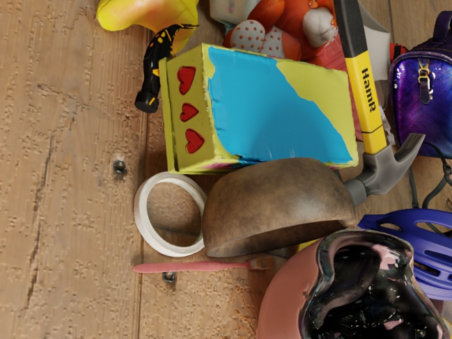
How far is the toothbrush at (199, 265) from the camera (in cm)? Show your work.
Edge pixels: (133, 267), (281, 262)
Actual span across the line of sight ≈ 16.1 cm
Span in the image = √((281 - 133)² + (267 - 262)²) = 148 px
Focal length ≈ 640 px
Depth = focal length · actual span / span in the image = 640 · 16.1 / 148 = 69.6 cm
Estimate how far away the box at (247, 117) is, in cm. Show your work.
Edge pixels: (162, 110), (351, 103)
Actual span across the line of sight ≈ 20.5 cm
Span in the image = √((351 - 162)² + (110 - 103)²) = 189 px
Depth = focal length · actual span / span in the image = 640 · 20.5 / 189 = 69.4 cm
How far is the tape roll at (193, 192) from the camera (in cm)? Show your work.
Edge pixels: (169, 172), (169, 256)
Actual span across the line of sight ≈ 9.0 cm
Span in the image = 256 - 172 = 84 px
Depth = focal length · actual span / span in the image = 640 · 9.0 / 84 = 68.6 cm
